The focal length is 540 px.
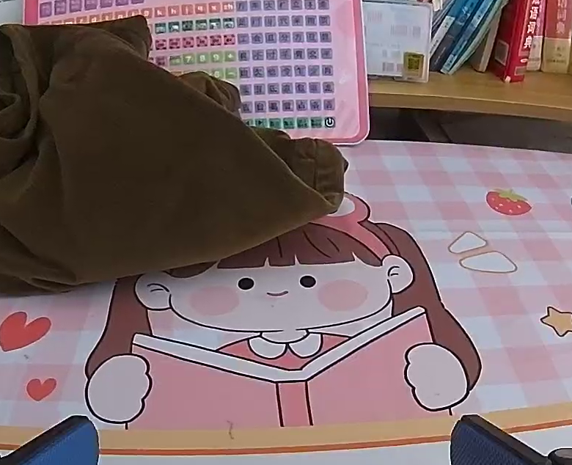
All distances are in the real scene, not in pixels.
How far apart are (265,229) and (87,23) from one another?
10.00 inches

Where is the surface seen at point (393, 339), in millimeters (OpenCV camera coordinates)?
(58, 57, 287)

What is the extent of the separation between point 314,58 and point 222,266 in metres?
0.23

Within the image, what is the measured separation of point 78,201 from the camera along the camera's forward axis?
307mm

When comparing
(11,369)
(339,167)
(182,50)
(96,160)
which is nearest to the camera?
(11,369)

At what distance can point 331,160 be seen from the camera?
354 mm

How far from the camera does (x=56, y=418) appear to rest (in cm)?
23.9

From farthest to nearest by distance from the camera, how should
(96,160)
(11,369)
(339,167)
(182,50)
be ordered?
(182,50) → (339,167) → (96,160) → (11,369)

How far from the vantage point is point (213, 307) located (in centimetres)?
30.8

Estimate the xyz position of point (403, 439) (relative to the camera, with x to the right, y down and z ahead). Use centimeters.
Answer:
(5.4, 9.3, 23.3)

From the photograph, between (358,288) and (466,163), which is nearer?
(358,288)

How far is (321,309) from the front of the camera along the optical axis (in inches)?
12.08

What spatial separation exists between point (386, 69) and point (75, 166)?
0.33 metres

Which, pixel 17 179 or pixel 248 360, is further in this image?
pixel 17 179

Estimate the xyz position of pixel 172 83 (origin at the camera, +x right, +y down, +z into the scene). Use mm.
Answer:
(-66, -89, 313)

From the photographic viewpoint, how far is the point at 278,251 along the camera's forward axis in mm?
354

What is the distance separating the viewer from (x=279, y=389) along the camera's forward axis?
0.848 feet

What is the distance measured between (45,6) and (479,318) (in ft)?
1.47

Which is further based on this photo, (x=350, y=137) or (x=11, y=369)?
(x=350, y=137)

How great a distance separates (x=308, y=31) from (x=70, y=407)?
1.216ft

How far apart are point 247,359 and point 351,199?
0.18m

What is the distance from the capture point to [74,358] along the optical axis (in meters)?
0.27

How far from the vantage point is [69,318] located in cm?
30.0
